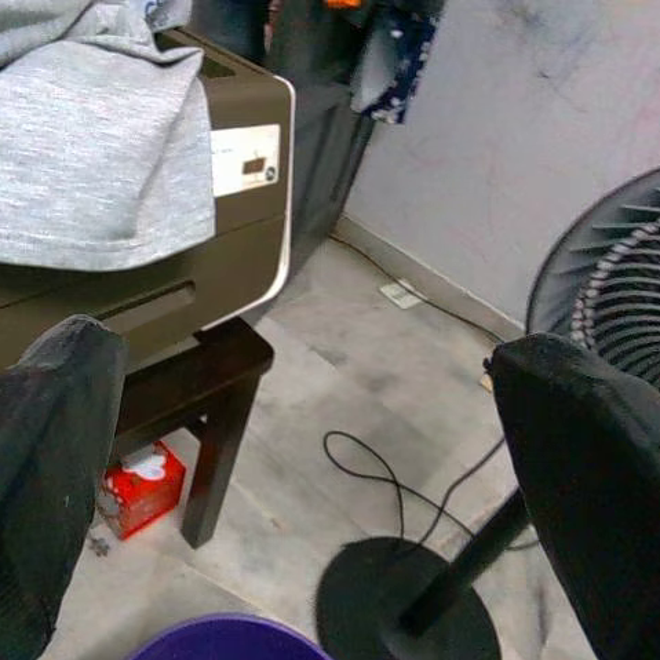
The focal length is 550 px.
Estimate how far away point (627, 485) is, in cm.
6.6
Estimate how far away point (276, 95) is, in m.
0.443
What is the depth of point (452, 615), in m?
0.872
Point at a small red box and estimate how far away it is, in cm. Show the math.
Location: (143, 485)
Edge pixels: (102, 513), (180, 461)
Size in the image = √((180 - 102)² + (513 - 461)²) = 94 px
Real size ≈ 14.6 cm
Depth = focal length × real size / size in the image = 550 × 14.6 / 94 = 85.4 cm
